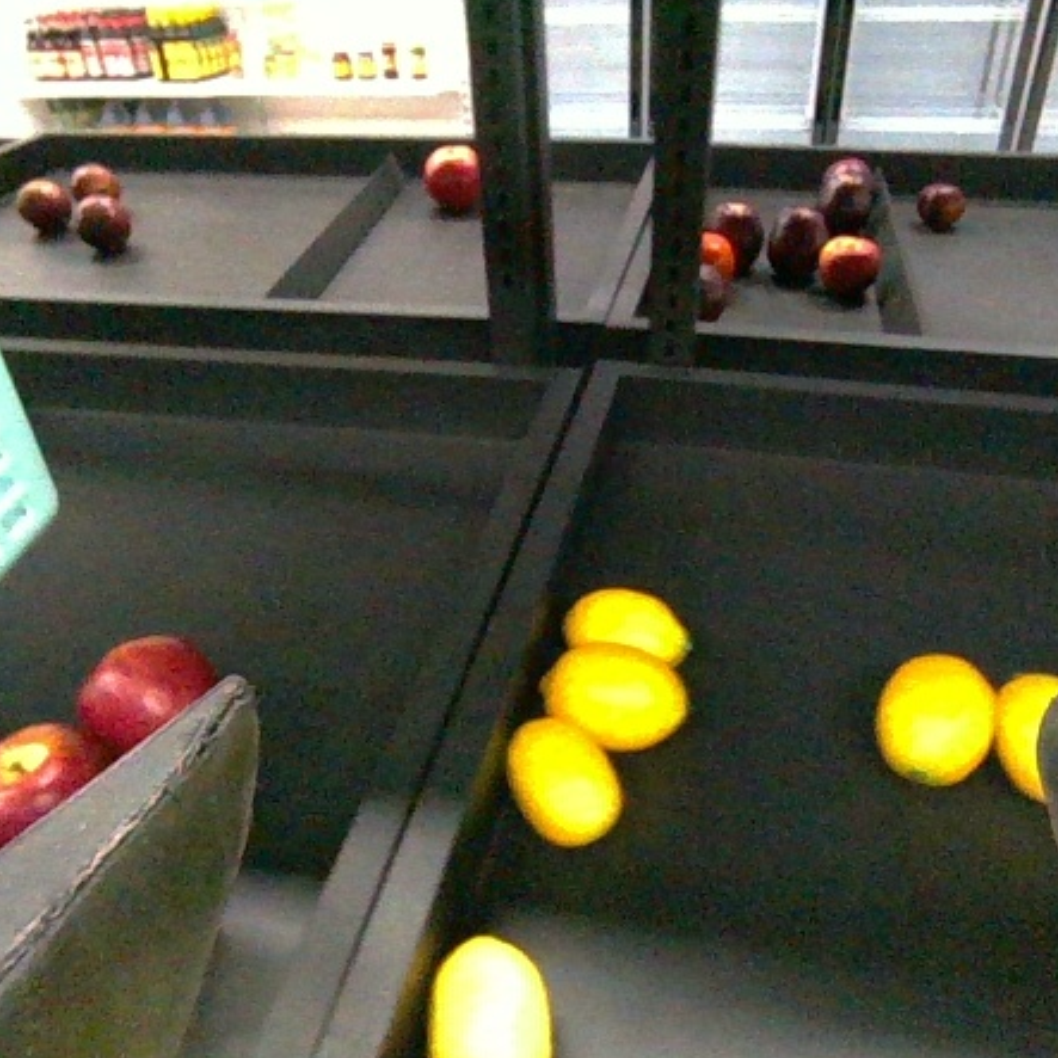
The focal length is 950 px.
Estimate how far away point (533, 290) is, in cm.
85.4
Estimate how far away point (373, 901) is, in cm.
43.4
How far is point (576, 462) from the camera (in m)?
0.755
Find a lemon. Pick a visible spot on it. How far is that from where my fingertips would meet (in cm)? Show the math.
Where the fingertips would meet: pixel (643, 719), depth ≈ 10.0 cm
Lemon: pixel (937, 710), depth ≈ 57.5 cm
Ahead = object depth - fingertip depth = 57.5 - 10.0 = 47.5 cm
Right of the fingertips ≈ 21.5 cm
Down from the fingertips ≈ 10.2 cm
Straight-line distance = √(ahead² + right² + down²) = √(47.5² + 21.5² + 10.2²) = 53.1 cm
